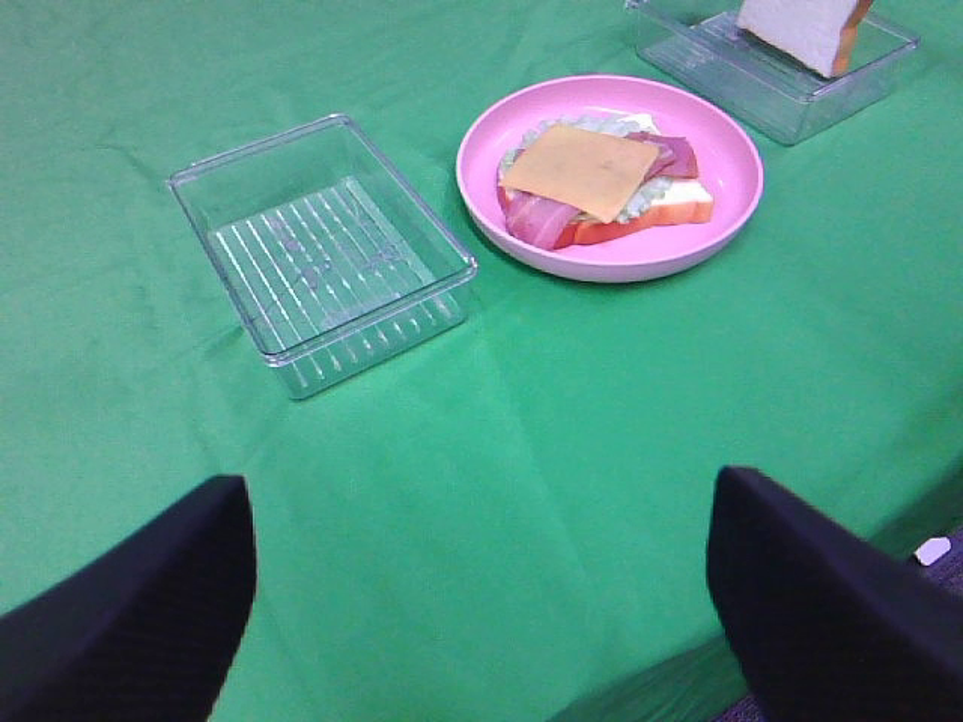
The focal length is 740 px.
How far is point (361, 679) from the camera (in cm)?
33.7
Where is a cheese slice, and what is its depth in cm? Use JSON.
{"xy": [590, 172], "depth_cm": 51.1}
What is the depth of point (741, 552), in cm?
10.8
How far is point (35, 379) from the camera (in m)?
0.453
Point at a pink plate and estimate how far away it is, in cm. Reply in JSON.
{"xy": [730, 166], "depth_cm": 53.4}
